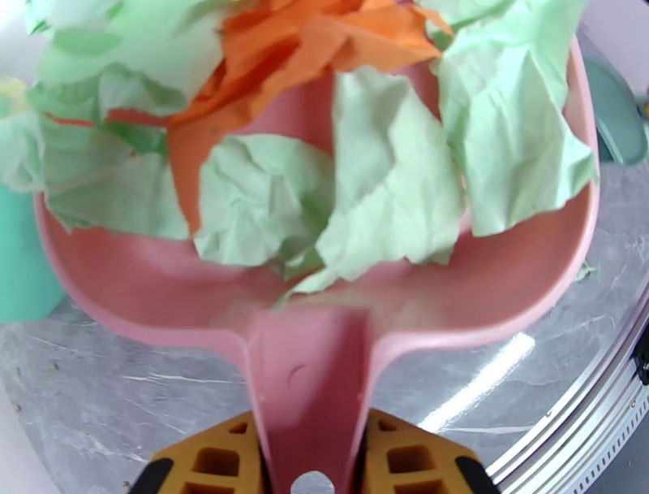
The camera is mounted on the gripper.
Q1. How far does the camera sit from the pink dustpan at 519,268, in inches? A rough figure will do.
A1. 3 in

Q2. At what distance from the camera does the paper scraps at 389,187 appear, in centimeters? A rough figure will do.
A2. 7 cm

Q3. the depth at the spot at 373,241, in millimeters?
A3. 79 mm

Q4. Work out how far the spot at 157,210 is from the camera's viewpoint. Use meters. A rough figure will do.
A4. 0.07 m

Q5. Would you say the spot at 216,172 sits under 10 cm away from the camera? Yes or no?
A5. Yes

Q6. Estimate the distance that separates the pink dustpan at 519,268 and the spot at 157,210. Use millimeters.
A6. 88 mm

